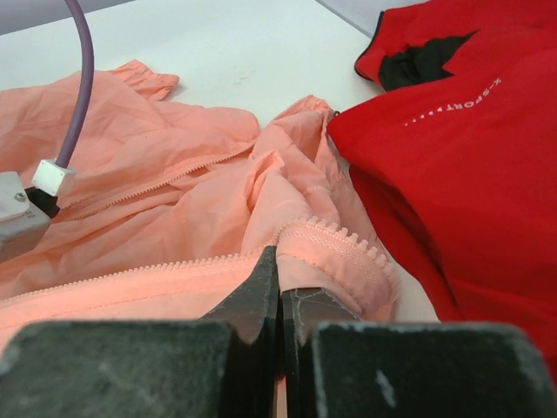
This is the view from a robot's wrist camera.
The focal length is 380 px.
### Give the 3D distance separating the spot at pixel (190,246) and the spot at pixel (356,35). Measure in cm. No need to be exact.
approx. 50 cm

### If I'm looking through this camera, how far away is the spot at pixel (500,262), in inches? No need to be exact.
approx. 10 in

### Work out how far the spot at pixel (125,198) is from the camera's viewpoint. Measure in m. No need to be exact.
approx. 0.40 m

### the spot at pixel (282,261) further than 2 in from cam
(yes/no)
yes

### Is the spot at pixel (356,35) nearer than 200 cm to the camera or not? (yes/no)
yes

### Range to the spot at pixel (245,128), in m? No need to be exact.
approx. 0.46 m

